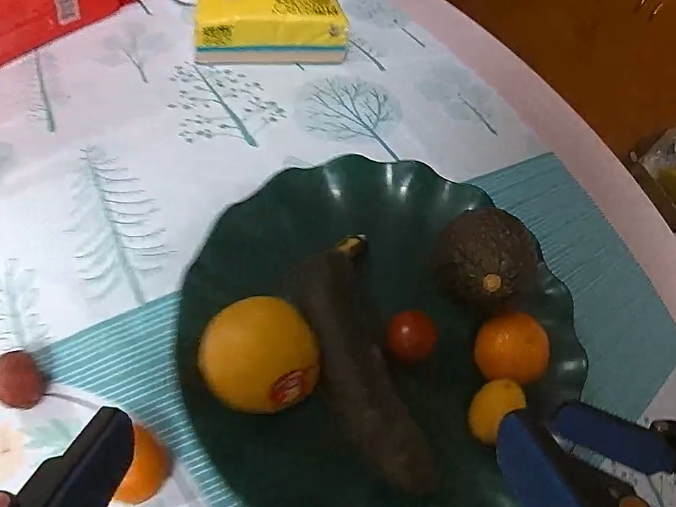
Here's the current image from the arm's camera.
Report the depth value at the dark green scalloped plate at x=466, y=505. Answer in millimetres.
191 millimetres
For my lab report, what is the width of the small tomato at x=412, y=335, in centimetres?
2.6 centimetres
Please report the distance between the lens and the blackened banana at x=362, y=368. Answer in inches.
7.7 inches
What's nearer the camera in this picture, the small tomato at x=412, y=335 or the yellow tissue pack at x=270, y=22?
the small tomato
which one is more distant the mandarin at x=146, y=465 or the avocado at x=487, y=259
the avocado
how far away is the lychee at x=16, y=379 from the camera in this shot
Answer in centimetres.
17.9 centimetres
